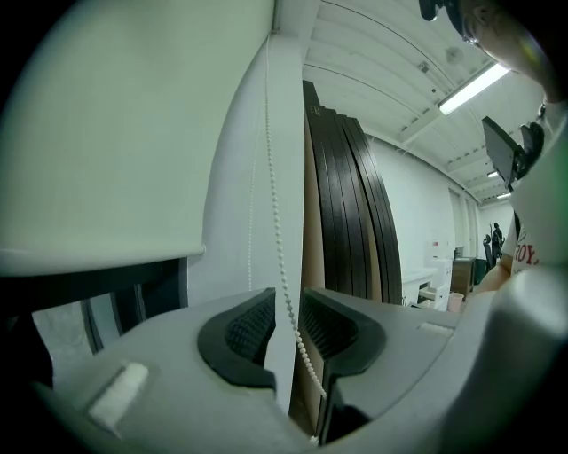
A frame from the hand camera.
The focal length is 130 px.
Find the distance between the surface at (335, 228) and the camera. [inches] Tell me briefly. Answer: The surface at (335, 228) sits about 13.8 in away.
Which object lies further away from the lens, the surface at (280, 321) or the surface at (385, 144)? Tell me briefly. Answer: the surface at (385, 144)
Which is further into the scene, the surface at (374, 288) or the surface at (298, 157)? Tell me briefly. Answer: The more distant is the surface at (374, 288).
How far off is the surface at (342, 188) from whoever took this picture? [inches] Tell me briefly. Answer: Depth: 19.0 in.
